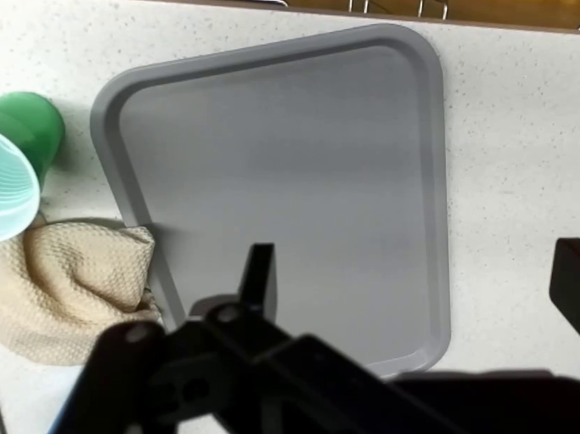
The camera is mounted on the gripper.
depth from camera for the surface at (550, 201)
The range from the camera to the surface at (550, 201) is 530mm.
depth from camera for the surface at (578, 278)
The range from the camera to the surface at (578, 278) is 138mm.
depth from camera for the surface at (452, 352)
The range from the camera to the surface at (452, 352) is 628mm.
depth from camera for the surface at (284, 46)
The range from the camera to the surface at (284, 46) is 426mm.
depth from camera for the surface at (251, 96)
The range from the camera to the surface at (251, 96) is 449mm.
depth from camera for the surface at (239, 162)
The range from the camera to the surface at (239, 162) is 478mm.
